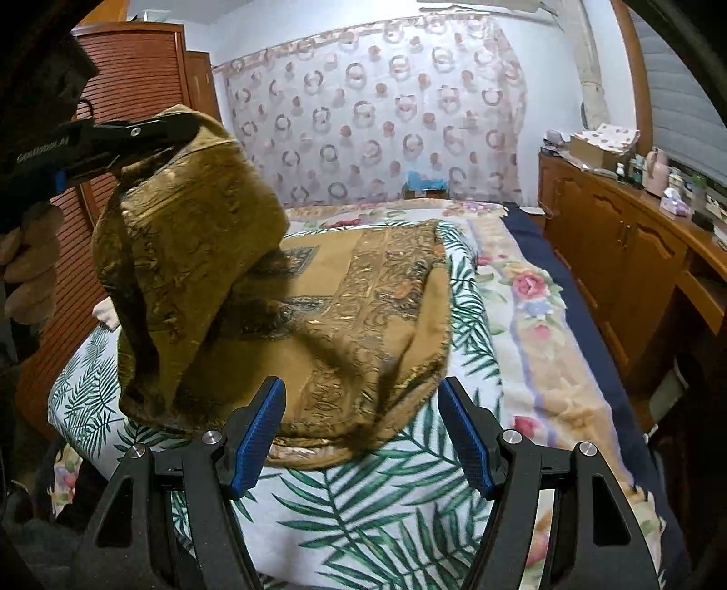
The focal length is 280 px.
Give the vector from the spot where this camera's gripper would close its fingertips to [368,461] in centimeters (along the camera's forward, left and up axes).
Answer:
(0.5, -0.1, -4.4)

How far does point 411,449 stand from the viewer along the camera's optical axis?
5.40 inches

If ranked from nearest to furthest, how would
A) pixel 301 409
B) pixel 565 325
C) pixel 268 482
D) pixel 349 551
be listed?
pixel 349 551 < pixel 268 482 < pixel 301 409 < pixel 565 325

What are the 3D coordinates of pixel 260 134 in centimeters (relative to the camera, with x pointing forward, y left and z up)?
(175.7, 80.6, 134.8)

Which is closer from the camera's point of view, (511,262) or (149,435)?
(149,435)

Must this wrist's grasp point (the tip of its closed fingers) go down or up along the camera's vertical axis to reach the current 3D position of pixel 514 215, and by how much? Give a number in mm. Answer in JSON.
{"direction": "up", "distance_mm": 471}

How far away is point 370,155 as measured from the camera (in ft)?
5.875

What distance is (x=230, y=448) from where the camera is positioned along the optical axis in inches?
2.69

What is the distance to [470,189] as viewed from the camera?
1.781m

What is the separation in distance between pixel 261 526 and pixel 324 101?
2.175 metres

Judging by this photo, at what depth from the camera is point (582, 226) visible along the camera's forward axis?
3.782 feet

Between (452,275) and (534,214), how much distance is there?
182.6 cm

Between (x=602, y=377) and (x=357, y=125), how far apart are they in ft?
6.495

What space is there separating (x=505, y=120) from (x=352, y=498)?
2148 mm

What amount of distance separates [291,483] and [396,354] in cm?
10.0

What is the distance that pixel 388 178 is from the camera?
1869 mm

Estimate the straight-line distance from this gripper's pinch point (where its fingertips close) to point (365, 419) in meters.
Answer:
0.024

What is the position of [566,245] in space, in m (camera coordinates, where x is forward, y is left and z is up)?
(1.366, -1.223, 0.392)

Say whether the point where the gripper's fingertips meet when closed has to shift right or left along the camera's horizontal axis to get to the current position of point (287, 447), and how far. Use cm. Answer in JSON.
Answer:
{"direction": "left", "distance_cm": 4.6}

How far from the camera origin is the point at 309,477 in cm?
12.9

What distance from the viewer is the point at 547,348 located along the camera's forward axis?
1.566 ft

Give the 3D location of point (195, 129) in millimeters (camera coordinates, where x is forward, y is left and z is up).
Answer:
(118, 100, 106)

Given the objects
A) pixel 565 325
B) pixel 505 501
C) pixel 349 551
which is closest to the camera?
pixel 505 501

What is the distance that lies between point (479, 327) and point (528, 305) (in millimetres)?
474

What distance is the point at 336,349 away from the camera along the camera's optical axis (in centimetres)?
18.6

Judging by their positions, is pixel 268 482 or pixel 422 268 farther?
pixel 422 268

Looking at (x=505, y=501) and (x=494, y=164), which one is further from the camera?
(x=494, y=164)
